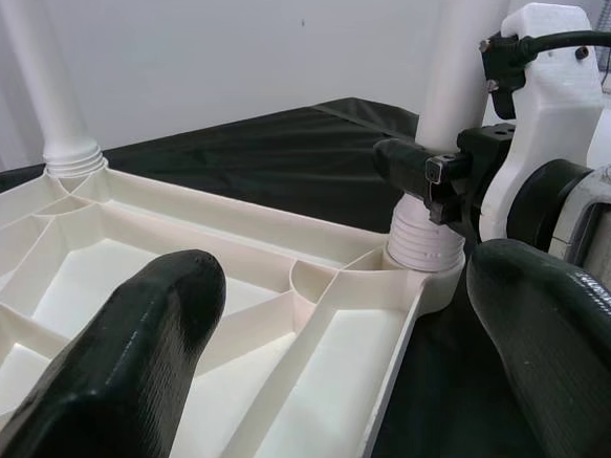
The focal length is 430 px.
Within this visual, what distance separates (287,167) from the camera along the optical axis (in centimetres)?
50.8

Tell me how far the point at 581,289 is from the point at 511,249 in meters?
0.020

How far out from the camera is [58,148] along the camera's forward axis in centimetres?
37.3

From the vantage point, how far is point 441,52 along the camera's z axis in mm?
244

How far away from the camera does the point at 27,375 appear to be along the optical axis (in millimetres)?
240

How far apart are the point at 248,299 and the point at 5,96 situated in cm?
47.8

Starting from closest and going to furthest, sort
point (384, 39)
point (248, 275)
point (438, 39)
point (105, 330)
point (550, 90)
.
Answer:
point (105, 330)
point (550, 90)
point (438, 39)
point (248, 275)
point (384, 39)

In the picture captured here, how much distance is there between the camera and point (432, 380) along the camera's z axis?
248 millimetres

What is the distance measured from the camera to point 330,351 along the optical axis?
0.249m

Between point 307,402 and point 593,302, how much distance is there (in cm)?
17.7

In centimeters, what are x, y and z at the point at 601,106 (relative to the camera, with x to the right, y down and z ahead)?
(13.9, -5.8, 19.9)

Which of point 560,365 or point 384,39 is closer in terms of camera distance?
point 560,365

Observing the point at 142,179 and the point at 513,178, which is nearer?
the point at 513,178

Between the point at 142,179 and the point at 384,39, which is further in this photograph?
the point at 384,39

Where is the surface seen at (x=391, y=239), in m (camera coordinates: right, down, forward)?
(0.060, 0.007, 0.297)

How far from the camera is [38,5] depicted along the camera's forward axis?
329 mm

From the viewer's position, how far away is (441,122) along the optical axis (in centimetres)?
25.1

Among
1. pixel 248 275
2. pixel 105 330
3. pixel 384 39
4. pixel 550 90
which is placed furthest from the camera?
pixel 384 39

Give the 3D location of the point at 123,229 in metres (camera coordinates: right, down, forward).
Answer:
(-0.156, 0.000, 0.368)

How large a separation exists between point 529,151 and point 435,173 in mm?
52

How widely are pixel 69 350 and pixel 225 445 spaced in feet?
0.494

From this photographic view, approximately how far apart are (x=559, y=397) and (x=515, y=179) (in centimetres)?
15.1

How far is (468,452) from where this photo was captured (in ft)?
0.685
